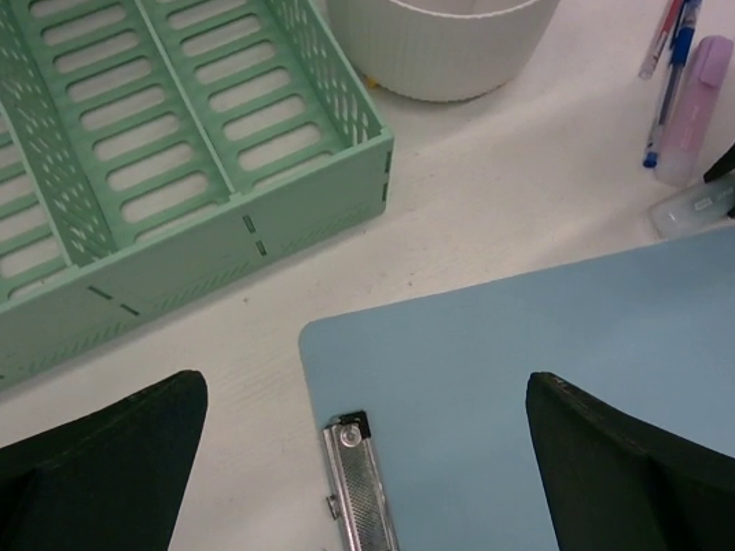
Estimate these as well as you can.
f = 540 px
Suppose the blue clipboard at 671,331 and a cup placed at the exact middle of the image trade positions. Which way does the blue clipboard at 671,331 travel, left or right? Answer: Left
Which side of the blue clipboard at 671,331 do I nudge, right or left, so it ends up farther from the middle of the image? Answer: Left
